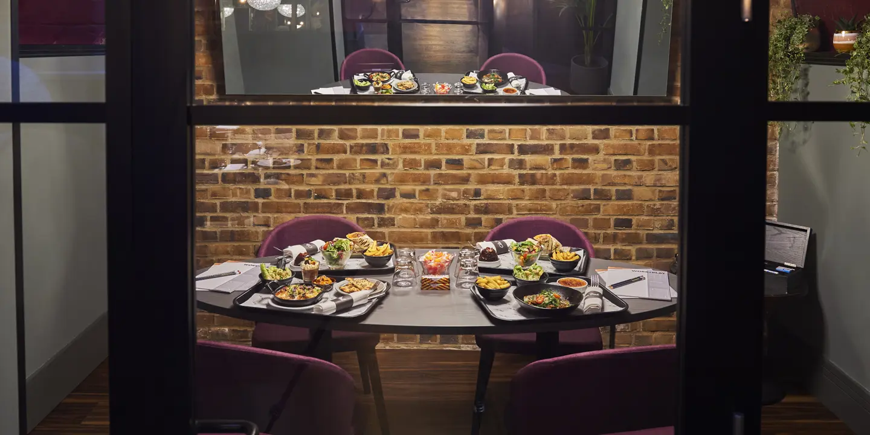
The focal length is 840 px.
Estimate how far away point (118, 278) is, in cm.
151.2
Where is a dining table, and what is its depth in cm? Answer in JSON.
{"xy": [436, 312], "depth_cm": 250.1}
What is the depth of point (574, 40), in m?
2.146
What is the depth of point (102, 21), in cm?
152.7
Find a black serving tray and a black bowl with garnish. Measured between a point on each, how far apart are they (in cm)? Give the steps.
Black serving tray: at (300, 310), depth: about 232.6 cm
Black bowl with garnish: at (555, 290), depth: about 282.7 cm
Gap across the image: about 77.6 cm
Depth gap = 282.7 - 232.6 = 50.1 cm
Distance = sqrt(gap across the image^2 + depth gap^2) = sqrt(77.6^2 + 50.1^2) = 92.4 cm
